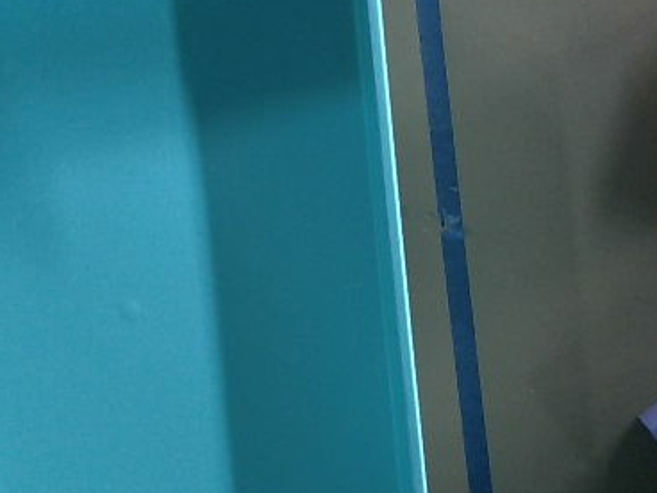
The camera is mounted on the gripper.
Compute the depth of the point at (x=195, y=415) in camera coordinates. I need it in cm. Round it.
The point at (x=195, y=415) sits about 37 cm away.
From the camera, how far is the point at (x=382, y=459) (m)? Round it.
Around 0.36 m.
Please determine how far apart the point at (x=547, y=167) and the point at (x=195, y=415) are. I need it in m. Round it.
I get 0.19 m.
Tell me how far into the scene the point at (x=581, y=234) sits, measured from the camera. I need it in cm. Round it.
Approximately 35 cm.
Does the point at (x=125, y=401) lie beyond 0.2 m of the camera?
Yep
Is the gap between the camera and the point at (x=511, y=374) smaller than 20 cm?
Nope
